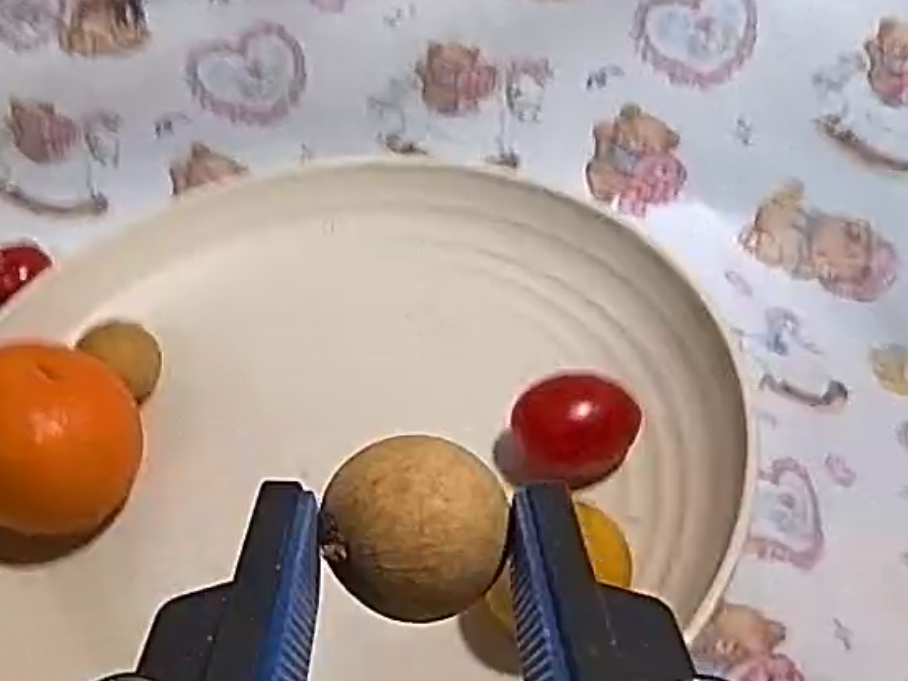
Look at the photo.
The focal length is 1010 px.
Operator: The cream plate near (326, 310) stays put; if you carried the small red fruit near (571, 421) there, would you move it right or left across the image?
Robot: Left.
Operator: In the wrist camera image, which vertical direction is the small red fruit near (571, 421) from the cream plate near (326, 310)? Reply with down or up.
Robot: Down.
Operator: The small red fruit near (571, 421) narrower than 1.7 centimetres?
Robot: No.
